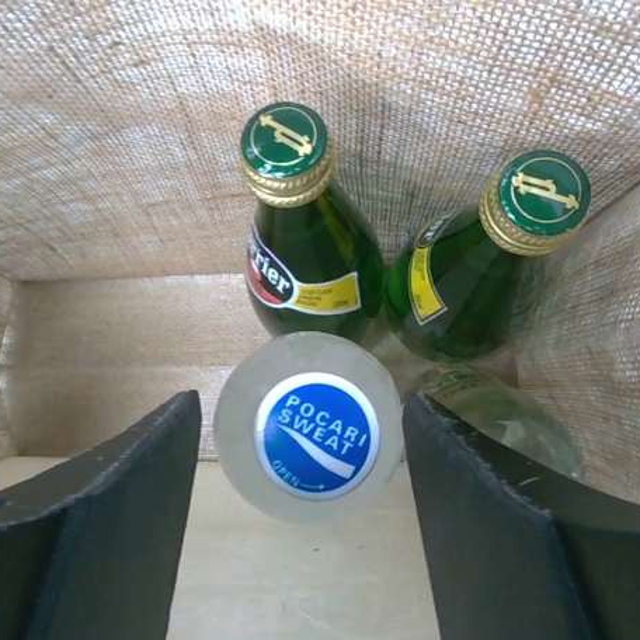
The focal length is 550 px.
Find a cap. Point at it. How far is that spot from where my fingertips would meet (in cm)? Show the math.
Where the fingertips would meet: pixel (300, 402), depth ≈ 14.9 cm
Cap: pixel (288, 162), depth ≈ 15.4 cm
Forward = object depth - fingertip depth = 15.4 - 14.9 = 0.5 cm
Right of the fingertips ≈ -0.3 cm
Down from the fingertips ≈ -6.7 cm
Total distance = √(forward² + right² + down²) = √(0.5² + (-0.3)² + (-6.7)²) = 6.7 cm
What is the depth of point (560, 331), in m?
0.201
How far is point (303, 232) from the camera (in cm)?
18.5
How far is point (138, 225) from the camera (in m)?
0.297
